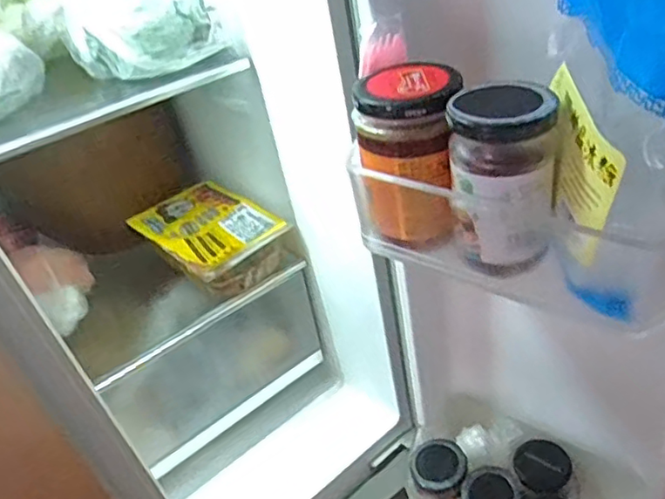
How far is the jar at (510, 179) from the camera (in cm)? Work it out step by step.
Endpoints: (502, 82), (502, 275)
True size: about 11.0 cm
Size in the image = 275 - 82 = 193 px
Focal length: about 570 px
Distance = focal length * true size / size in the image = 570 * 11.0 / 193 = 32.5 cm
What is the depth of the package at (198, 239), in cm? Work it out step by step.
Endpoints: (154, 205), (272, 274)
True size: about 17.0 cm
Size in the image = sqrt((272 - 154)^2 + (274 - 205)^2) = 137 px
Distance = focal length * true size / size in the image = 570 * 17.0 / 137 = 70.7 cm
